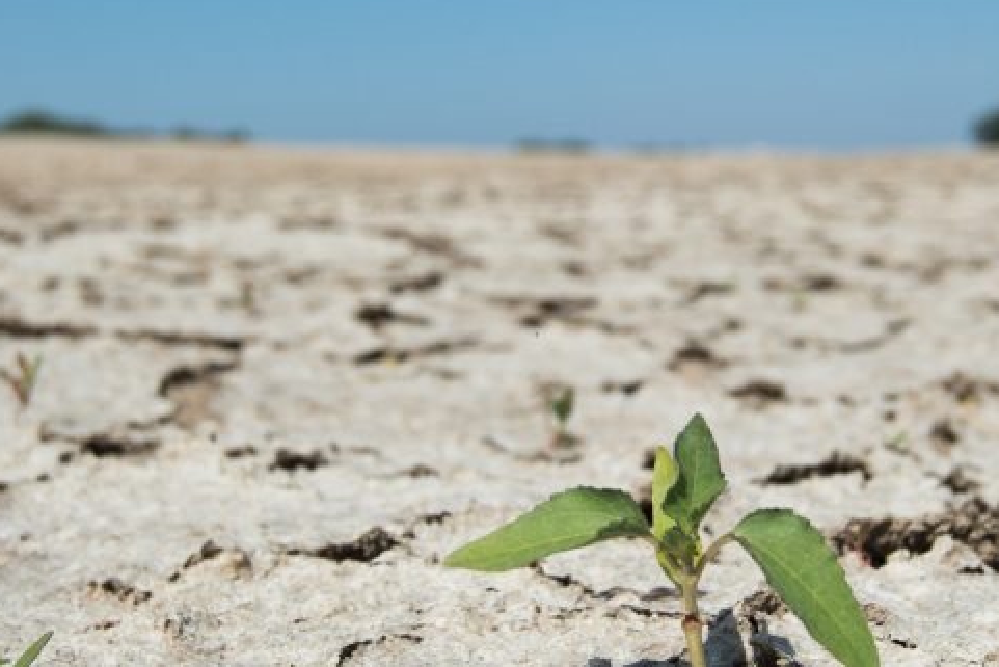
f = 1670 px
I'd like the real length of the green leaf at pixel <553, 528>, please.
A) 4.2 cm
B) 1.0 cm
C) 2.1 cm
A)
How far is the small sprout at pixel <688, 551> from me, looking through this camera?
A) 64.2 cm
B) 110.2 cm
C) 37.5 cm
C)
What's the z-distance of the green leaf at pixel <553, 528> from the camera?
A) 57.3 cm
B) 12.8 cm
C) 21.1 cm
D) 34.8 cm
D)
